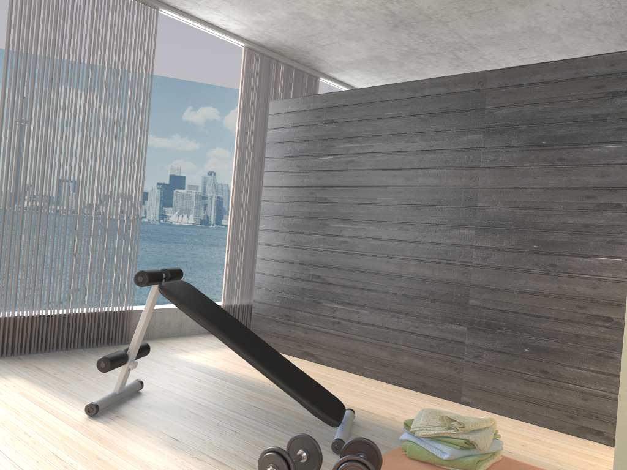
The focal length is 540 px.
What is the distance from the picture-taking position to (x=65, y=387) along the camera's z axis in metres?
3.14

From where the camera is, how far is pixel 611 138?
2.99 meters

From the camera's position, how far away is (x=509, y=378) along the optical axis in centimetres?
327

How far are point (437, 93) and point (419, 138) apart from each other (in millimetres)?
323

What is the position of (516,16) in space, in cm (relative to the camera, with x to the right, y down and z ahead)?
(152, -164, 408)

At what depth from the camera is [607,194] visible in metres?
2.98

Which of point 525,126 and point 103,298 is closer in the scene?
point 525,126

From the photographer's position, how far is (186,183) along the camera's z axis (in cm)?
3309

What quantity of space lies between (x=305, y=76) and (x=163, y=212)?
2836cm

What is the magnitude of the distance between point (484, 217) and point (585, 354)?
0.98 metres

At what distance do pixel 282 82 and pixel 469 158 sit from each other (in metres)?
2.65

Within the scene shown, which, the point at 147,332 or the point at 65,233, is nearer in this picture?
the point at 65,233

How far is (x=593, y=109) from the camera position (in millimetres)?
3054

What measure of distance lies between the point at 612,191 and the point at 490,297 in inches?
36.3

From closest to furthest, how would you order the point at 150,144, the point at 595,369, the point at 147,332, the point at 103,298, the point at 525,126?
the point at 595,369, the point at 525,126, the point at 103,298, the point at 147,332, the point at 150,144

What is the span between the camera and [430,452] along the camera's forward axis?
246 cm

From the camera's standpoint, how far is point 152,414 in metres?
2.81

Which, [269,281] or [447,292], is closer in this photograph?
[447,292]

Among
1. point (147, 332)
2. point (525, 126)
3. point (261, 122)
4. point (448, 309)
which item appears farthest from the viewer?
point (261, 122)

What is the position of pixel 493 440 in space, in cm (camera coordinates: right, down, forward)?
(84, 96, 253)

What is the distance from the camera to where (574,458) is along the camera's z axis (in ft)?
8.82

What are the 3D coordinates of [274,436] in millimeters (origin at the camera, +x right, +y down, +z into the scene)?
(-190, 984, 2657)

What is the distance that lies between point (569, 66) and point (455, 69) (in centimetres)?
235
